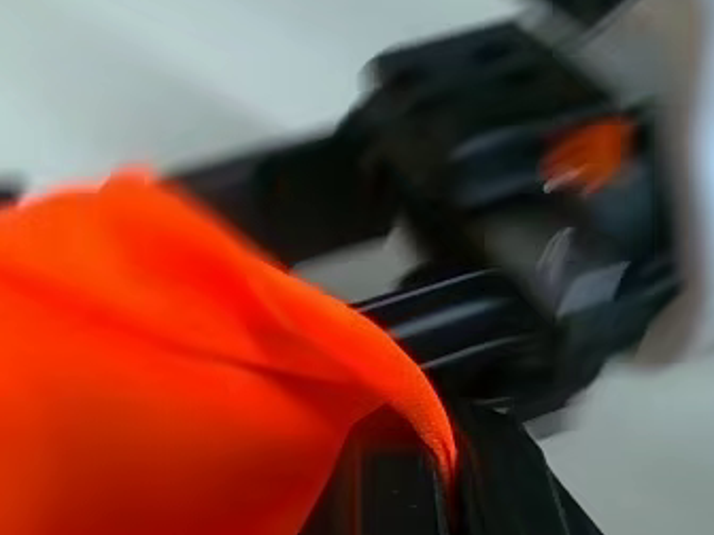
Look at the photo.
> Which is the closer of the two, the point at (602, 49) or the point at (166, 245)?
The point at (166, 245) is closest.
> How much distance separates the camera from the point at (676, 236)?
12.3 cm or so.
> In the actual world, the point at (634, 149) is how far from the point at (166, 245)?
They're about 6.6 cm apart.
> how far is it the point at (309, 376) to the point at (545, 54)
Close to 6.6 cm.
> Tell me the distance from the viewpoint to the point at (309, 376).
About 10.3 cm.
